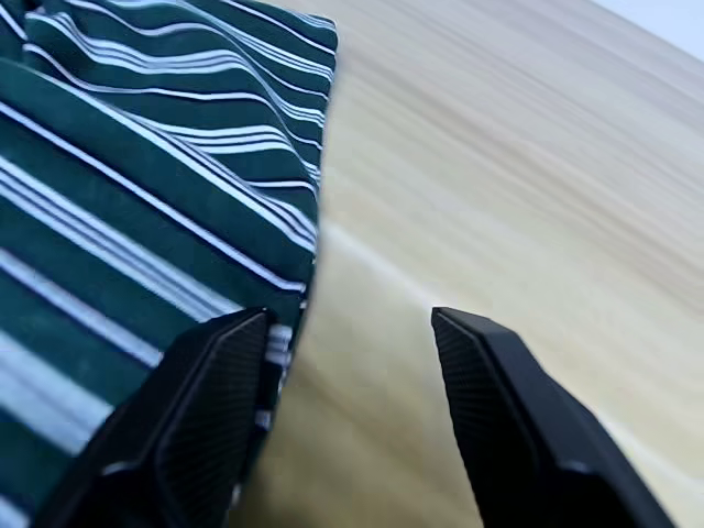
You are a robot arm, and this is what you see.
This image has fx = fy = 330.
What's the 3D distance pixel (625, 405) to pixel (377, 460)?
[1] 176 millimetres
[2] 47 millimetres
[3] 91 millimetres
3
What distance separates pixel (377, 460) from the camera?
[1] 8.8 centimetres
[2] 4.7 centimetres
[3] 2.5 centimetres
1
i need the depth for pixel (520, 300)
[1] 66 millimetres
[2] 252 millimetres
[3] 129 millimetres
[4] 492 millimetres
3
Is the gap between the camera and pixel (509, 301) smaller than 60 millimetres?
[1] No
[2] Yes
1
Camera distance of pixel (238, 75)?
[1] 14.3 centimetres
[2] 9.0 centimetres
1
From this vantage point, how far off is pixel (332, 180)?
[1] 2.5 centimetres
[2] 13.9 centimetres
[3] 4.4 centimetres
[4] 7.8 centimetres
2
